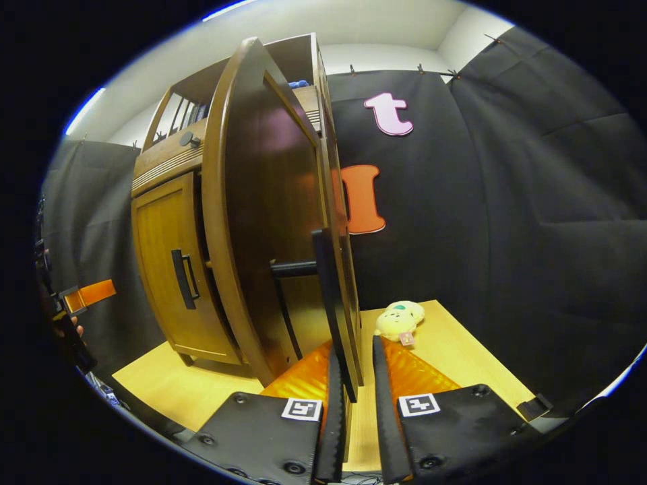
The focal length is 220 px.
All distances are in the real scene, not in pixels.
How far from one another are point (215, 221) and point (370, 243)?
83.4 cm

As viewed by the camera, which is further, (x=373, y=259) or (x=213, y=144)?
(x=373, y=259)

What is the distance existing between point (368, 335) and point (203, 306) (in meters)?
0.53

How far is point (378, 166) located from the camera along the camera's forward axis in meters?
0.87

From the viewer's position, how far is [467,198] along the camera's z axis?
2.558ft

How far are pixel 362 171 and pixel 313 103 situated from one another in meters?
0.57

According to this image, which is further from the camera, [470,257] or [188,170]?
[470,257]

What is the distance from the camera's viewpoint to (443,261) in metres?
0.83

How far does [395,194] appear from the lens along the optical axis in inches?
33.96

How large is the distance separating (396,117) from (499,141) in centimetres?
49.9

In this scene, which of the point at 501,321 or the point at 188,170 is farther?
the point at 501,321

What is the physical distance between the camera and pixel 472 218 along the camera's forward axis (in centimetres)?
78.1

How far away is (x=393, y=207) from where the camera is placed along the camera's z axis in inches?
34.24

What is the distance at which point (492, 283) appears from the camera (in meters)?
0.72

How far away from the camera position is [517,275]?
1.928ft

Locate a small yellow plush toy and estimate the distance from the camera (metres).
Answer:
(397, 320), 0.592 metres

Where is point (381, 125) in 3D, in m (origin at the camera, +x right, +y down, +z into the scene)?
(0.250, -0.626, 0.842)

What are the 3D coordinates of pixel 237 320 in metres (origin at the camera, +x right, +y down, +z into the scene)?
(-0.054, 0.053, 0.117)
